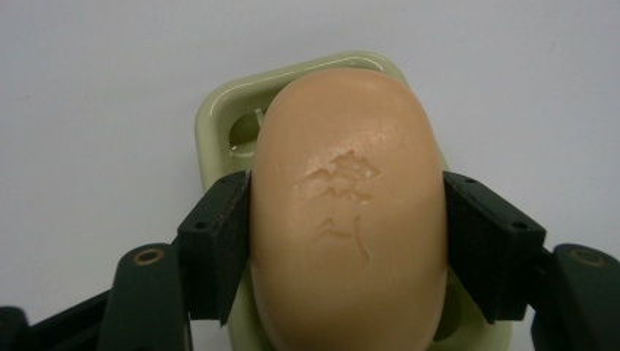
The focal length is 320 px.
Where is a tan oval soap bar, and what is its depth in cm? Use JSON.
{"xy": [347, 208], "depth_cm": 7.7}
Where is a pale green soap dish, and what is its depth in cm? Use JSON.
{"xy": [233, 107], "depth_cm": 12.6}
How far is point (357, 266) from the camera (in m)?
0.075
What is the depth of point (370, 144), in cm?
8.1
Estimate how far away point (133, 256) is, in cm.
6.5
